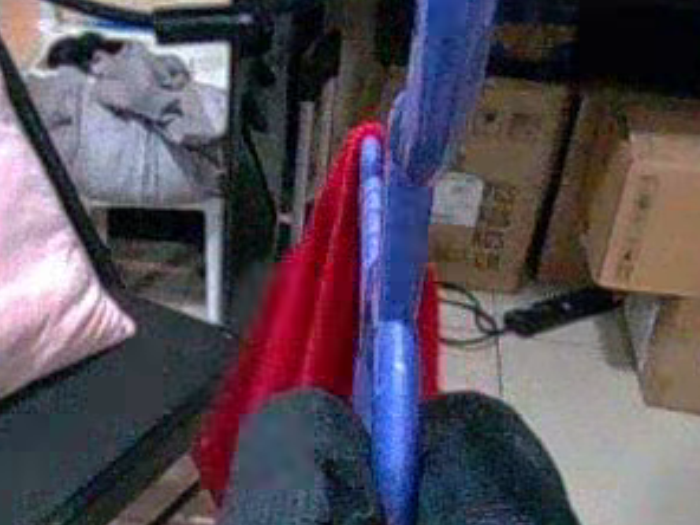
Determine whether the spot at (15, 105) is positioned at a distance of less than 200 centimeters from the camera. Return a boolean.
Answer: true
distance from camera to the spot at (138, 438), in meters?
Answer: 0.805
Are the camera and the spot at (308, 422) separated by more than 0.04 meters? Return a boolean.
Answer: true
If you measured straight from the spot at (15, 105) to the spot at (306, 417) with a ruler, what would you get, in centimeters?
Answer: 87.3
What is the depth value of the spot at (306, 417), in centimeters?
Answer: 8.0
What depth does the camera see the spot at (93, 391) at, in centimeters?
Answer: 85.2
